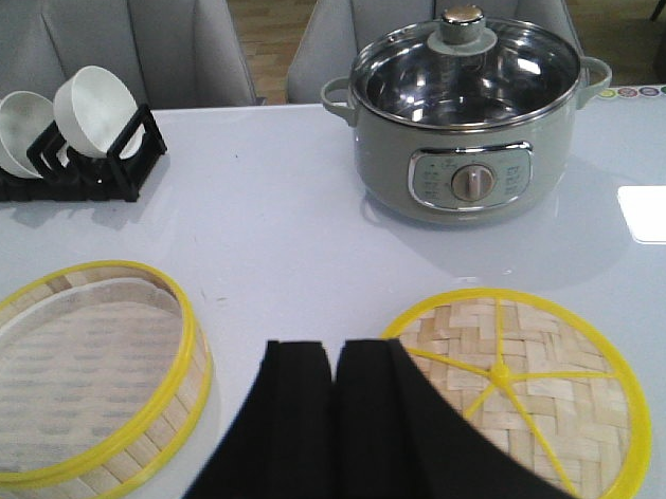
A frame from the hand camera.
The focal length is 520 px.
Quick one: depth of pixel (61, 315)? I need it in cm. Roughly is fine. It's 53 cm away.
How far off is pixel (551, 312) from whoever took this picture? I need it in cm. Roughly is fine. The depth is 48 cm.
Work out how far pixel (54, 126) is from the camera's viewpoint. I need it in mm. Estimated at 700 mm.
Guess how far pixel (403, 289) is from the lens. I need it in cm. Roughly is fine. It's about 54 cm away.
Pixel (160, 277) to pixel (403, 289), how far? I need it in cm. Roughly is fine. ~24 cm
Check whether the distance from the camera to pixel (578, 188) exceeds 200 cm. no
